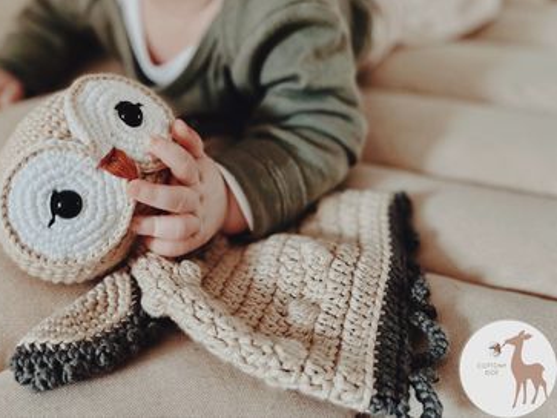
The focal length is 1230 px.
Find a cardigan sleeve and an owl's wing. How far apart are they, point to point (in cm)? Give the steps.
Cardigan sleeve: at (296, 114), depth ~ 67.5 cm
Owl's wing: at (86, 335), depth ~ 53.9 cm
Difference across the image ~ 14.5 cm
Depth difference = 67.5 - 53.9 = 13.6 cm
Straight-line distance = sqrt(difference across the image**2 + depth difference**2) = sqrt(14.5**2 + 13.6**2) = 19.9 cm
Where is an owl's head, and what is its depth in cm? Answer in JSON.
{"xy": [75, 177], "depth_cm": 55.2}
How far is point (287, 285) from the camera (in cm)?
57.5
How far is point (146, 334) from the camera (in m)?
0.55
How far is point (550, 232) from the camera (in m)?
0.62
